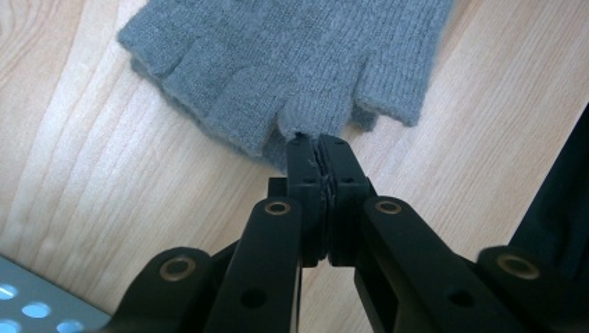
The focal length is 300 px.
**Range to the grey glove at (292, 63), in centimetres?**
14.0 cm.

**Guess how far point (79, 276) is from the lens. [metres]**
0.145 m.

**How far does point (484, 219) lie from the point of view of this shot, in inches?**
6.4 in.

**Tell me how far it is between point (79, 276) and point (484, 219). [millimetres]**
210 mm.

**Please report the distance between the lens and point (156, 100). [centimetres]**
14.9 cm.

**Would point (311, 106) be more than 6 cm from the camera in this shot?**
Yes.

